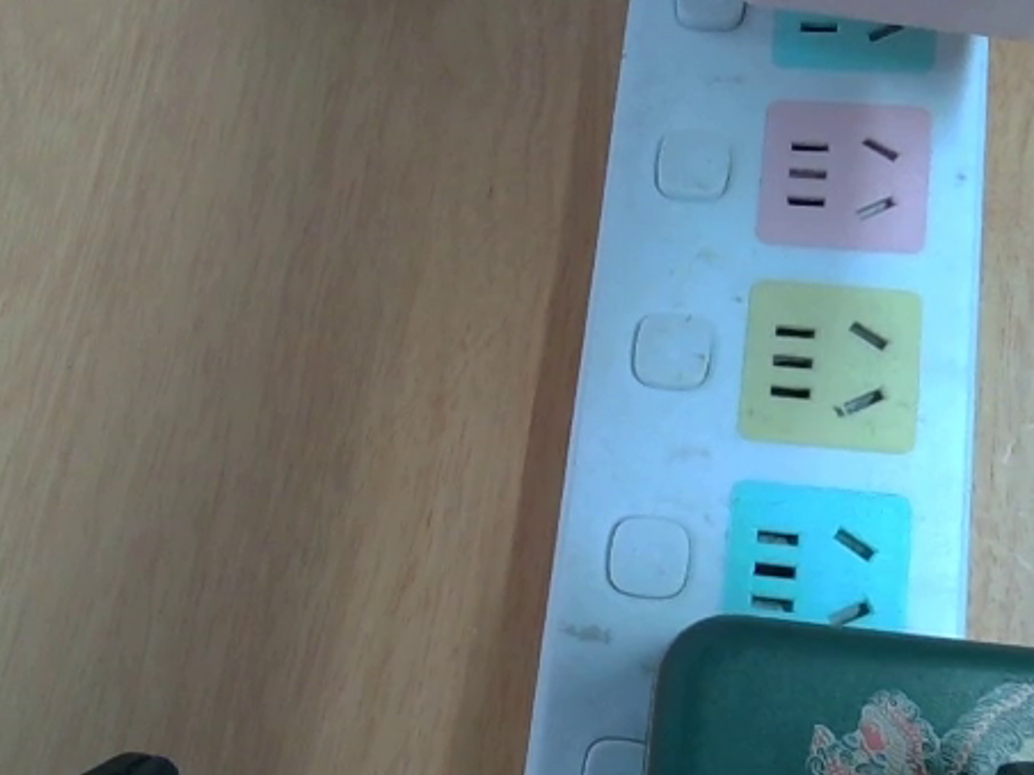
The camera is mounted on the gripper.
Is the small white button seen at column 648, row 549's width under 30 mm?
Yep.
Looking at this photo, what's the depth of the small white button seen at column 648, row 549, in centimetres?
17 cm.
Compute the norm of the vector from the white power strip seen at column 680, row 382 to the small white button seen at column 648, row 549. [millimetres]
34 mm.
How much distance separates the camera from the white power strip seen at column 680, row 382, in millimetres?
178 mm.
